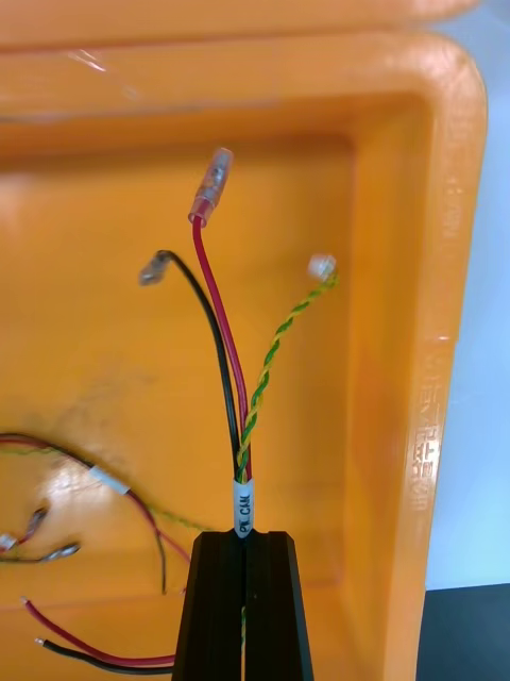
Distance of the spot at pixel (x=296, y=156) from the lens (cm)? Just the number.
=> 18.2
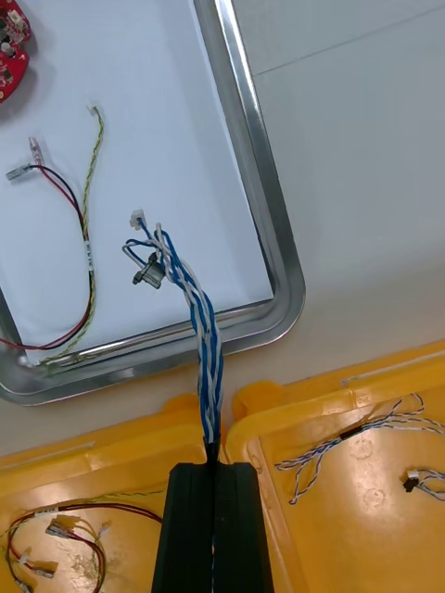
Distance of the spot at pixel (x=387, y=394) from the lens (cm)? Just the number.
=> 24.0
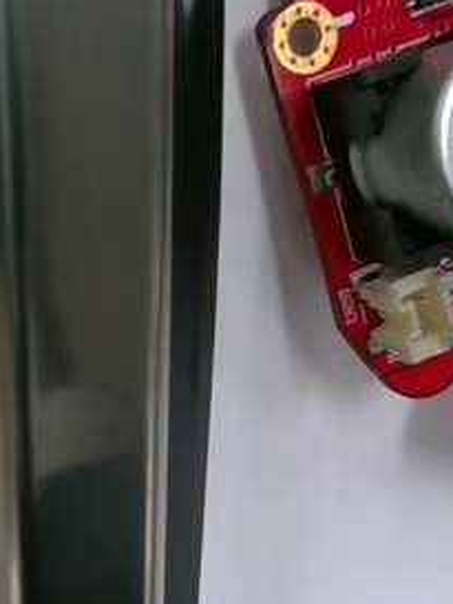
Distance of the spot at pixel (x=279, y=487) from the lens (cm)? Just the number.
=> 12.0
